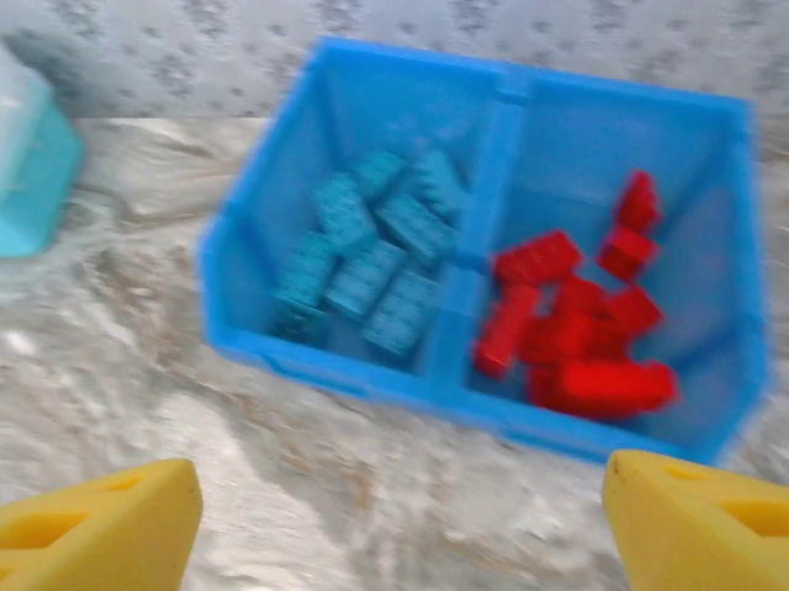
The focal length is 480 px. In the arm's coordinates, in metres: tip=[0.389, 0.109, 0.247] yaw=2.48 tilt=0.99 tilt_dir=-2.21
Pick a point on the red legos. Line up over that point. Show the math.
Red legos: pixel (573, 326)
Going straight down, the gripper lands at: (416, 552)
Gap right in the picture: about 0.109 m
Gap up in the picture: about 0.128 m
Picture right, in the arm's axes = (cos(yaw), sin(yaw)) = (cos(2.48), sin(2.48)) = (-0.789, 0.614)
Picture up, in the arm's axes = (-sin(yaw), cos(yaw)) = (-0.614, -0.789)
Move = gap right * picture right + gap up * picture up = 0.109 * (-0.789, 0.614) + 0.128 * (-0.614, -0.789) = (-0.165, -0.034) m
Goal = tip + move = (0.389, 0.109) + (-0.165, -0.034) = (0.224, 0.075) m
Length of the move = sqrt((-0.165)^2 + (-0.034)^2) = 0.168 m
Lined up already (within 0.02 m)? 0.168 >= 0.02, so no
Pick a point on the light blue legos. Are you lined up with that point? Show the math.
Light blue legos: pixel (370, 253)
Going straight down, the gripper lands at: (416, 552)
Gap right in the picture: about -0.028 m
Gap up in the picture: about 0.207 m
Picture right, in the arm's axes = (cos(yaw), sin(yaw)) = (cos(2.48), sin(2.48)) = (-0.789, 0.614)
Picture up, in the arm's axes = (-sin(yaw), cos(yaw)) = (-0.614, -0.789)
Move = gap right * picture right + gap up * picture up = -0.028 * (-0.789, 0.614) + 0.207 * (-0.614, -0.789) = (-0.105, -0.181) m
Goal = tip + move = (0.389, 0.109) + (-0.105, -0.181) = (0.284, -0.072) m
Length of the move = sqrt((-0.105)^2 + (-0.181)^2) = 0.209 m
Lined up (within 0.02 m)? 0.209 >= 0.02, so no
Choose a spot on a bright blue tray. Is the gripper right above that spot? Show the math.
Bright blue tray: pixel (321, 357)
Going straight down, the gripper lands at: (416, 552)
Gap right in the picture: about -0.055 m
Gap up in the picture: about 0.106 m
Picture right, in the arm's axes = (cos(yaw), sin(yaw)) = (cos(2.48), sin(2.48)) = (-0.789, 0.614)
Picture up, in the arm's axes = (-sin(yaw), cos(yaw)) = (-0.614, -0.789)
Move = gap right * picture right + gap up * picture up = -0.055 * (-0.789, 0.614) + 0.106 * (-0.614, -0.789) = (-0.022, -0.117) m
Goal = tip + move = (0.389, 0.109) + (-0.022, -0.117) = (0.367, -0.008) m
Length of the move = sqrt((-0.022)^2 + (-0.117)^2) = 0.119 m
Lined up (within 0.02 m)? 0.119 >= 0.02, so no
